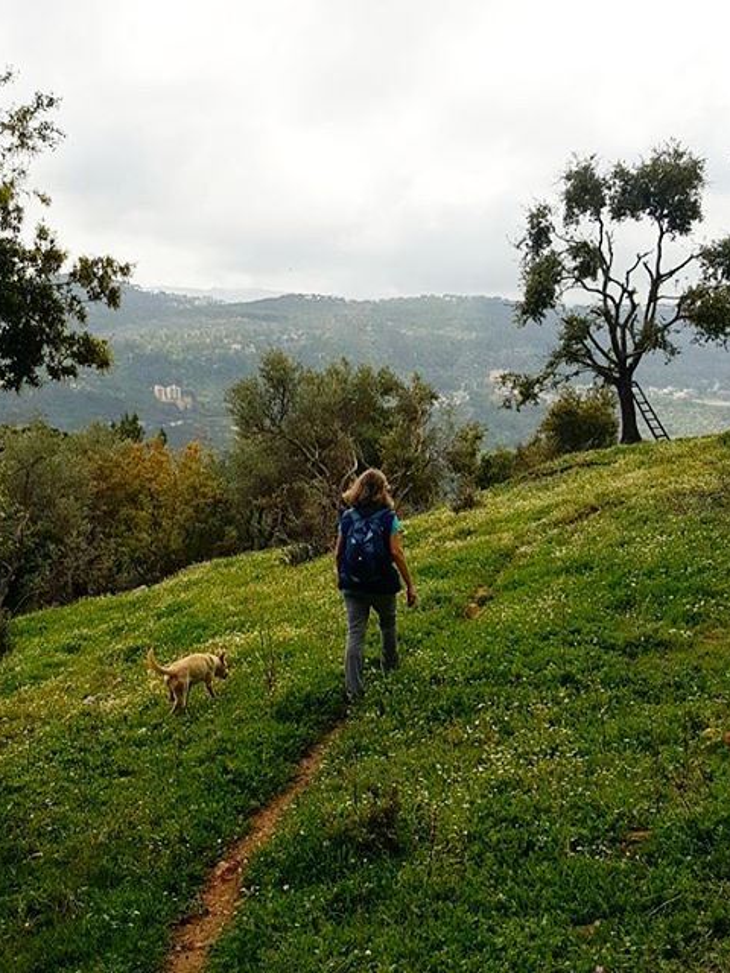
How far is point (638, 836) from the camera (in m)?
9.04
